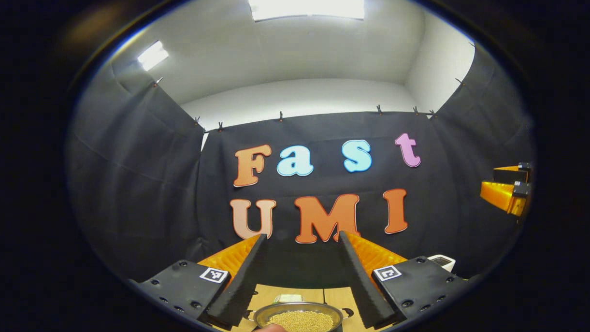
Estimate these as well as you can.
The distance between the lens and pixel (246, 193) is 89.8 centimetres.
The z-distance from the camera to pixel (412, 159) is 74.5 centimetres.
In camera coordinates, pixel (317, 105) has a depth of 194.5 centimetres.
